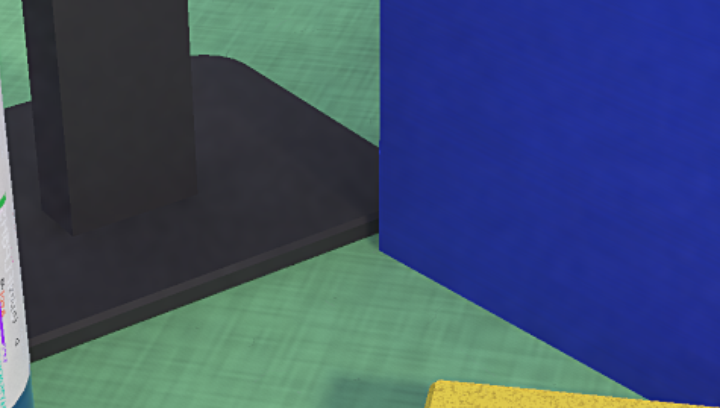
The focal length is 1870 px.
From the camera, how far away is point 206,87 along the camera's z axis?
81.7cm

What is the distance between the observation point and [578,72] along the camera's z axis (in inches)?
23.67

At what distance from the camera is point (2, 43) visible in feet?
2.89

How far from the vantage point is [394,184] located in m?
0.69

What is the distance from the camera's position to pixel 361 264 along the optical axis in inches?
27.79

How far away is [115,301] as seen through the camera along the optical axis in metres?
0.67

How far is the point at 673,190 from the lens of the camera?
1.927ft

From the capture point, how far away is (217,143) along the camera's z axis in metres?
0.77
